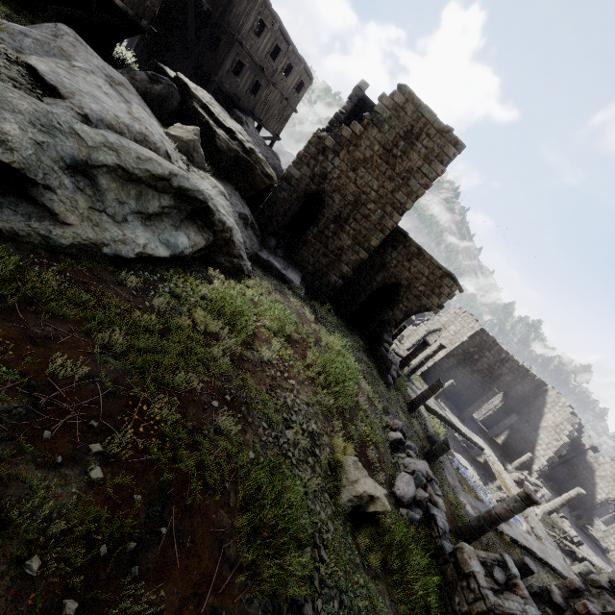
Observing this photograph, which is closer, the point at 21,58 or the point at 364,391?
the point at 21,58

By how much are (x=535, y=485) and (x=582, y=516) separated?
10.9 meters

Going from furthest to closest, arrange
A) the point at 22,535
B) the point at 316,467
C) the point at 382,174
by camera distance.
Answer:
the point at 382,174 → the point at 316,467 → the point at 22,535

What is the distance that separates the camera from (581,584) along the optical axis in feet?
27.1

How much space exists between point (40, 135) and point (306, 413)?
7.39 metres

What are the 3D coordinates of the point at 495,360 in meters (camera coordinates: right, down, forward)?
(17.06, 4.84, 27.92)

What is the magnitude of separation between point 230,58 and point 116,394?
24.6m

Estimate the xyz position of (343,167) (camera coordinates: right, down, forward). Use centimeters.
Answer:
(177, -688, 1514)

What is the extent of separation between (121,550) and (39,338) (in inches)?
103

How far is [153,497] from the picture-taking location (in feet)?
10.9

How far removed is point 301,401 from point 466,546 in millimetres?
6034

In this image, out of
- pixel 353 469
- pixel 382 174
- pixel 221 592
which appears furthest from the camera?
pixel 382 174

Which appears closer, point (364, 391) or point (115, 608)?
point (115, 608)

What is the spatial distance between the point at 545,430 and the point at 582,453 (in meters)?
10.1

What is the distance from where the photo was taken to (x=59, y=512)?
2.67 m

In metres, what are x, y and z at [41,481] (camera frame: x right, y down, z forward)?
(-2.36, 1.55, 2.74)

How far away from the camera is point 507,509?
10.7m

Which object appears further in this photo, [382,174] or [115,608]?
[382,174]

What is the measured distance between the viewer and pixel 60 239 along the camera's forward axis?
546 centimetres

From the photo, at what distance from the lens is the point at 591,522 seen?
28.2m

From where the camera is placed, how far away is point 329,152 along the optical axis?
1491cm

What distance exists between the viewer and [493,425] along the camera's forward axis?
30453 millimetres

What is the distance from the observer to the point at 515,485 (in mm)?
21891
